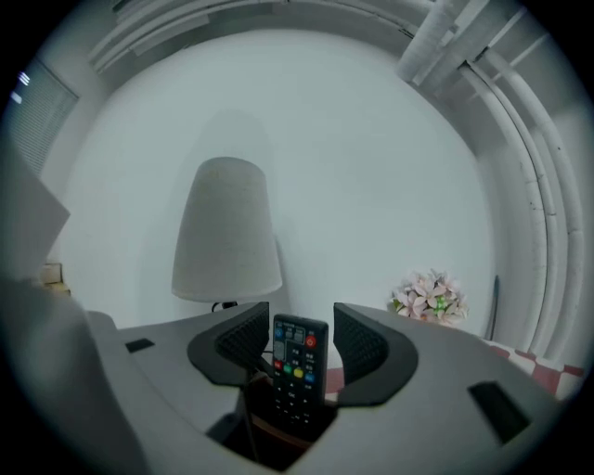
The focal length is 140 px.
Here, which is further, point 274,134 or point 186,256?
point 274,134

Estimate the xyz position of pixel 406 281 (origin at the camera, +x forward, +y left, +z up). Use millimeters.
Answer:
(296, -273, -117)

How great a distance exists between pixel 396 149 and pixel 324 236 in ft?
1.272

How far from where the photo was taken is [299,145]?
33.6cm

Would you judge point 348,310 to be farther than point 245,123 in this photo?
No

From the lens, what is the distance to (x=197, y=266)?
128 mm

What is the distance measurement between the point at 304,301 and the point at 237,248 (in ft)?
0.721

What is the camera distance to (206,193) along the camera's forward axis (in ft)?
0.482

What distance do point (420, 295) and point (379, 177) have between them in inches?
12.36

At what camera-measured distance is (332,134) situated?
0.348 meters

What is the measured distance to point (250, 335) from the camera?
0.221 ft

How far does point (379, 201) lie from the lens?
33.7 cm

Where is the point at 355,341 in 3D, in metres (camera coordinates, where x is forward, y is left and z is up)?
(0.065, -0.031, -0.060)

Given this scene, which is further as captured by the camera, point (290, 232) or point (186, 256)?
point (290, 232)

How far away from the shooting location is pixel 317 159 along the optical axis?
13.21 inches

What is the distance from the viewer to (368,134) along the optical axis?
0.359 metres

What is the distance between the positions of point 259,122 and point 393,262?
53.4 centimetres

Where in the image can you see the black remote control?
(298, 366)
